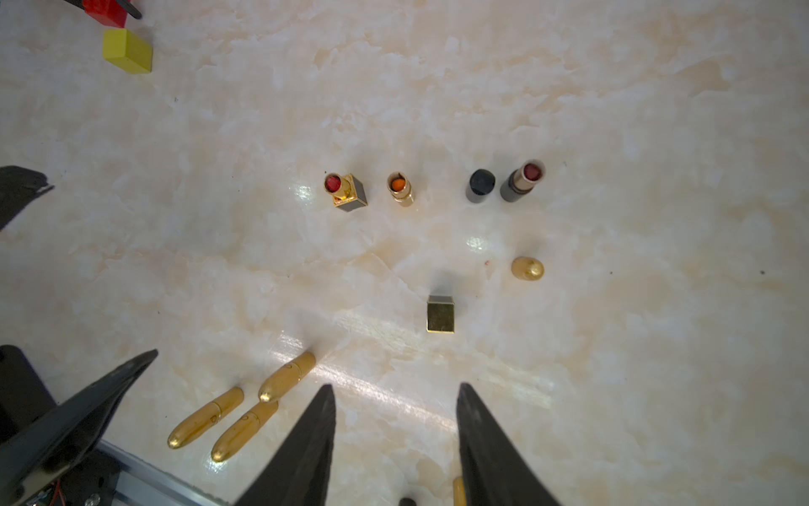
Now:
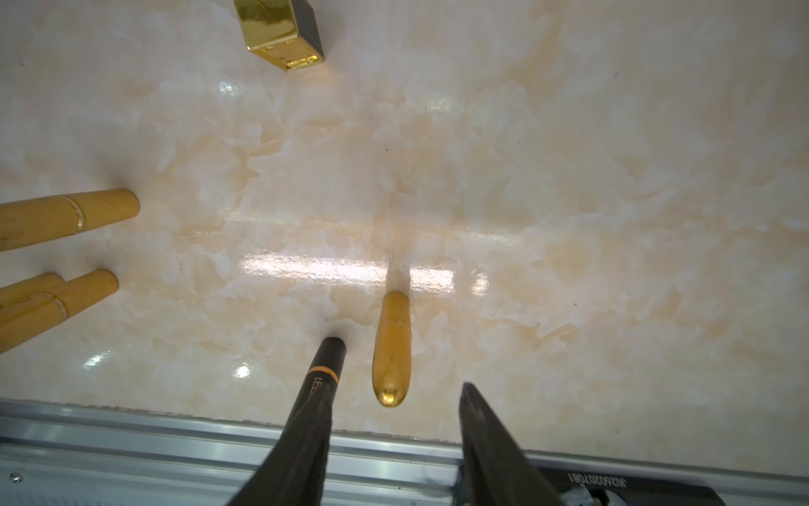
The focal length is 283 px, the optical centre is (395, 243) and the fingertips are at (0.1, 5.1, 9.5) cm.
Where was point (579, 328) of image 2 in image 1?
out of view
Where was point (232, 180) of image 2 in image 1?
[377, 367]
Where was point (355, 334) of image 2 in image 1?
[427, 501]
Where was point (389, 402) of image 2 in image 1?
out of view
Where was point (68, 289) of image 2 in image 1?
[261, 411]
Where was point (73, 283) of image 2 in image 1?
[262, 406]
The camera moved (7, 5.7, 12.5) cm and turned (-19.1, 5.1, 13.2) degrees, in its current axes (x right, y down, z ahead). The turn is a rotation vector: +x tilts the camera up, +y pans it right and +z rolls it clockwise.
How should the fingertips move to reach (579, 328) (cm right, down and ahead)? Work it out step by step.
Same point in image 1: out of view, so can't triangulate
Depth by eye ≈ 18.8 cm
Right of the camera ≈ 12.3 cm
Down from the camera ≈ 5.3 cm
From the fingertips = (right, down, depth) − fingertips = (12.3, 5.3, 18.8) − (0.1, 5.1, 9.5) = (12.2, 0.2, 9.3) cm
Between the fingers? no
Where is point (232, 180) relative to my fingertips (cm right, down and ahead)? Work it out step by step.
Same point in image 1: (377, 367)
Lens distortion: small
Without the rotation = (377, 367) rotated by (19.1, -5.1, -13.2) degrees = (370, 270)
Shift in x = 370 − 232 = 138 px
Pixels from centre = 370 − 395 = -25 px
Depth = (focal length × move right − pixels from centre × move ahead) ÷ shift = (283 × 7 − (-25) × 12.5) ÷ 138 = (1981 − (-312.5)) ÷ 138 = 2293.5 ÷ 138 = 16.6 cm
Right of the camera ≈ -9.6 cm
Down from the camera ≈ -3.4 cm
From the fingertips = (right, down, depth) − fingertips = (-9.6, -3.4, 16.6) − (0.1, 5.1, 9.5) = (-9.7, -8.5, 7.1) cm
Between the fingers? no
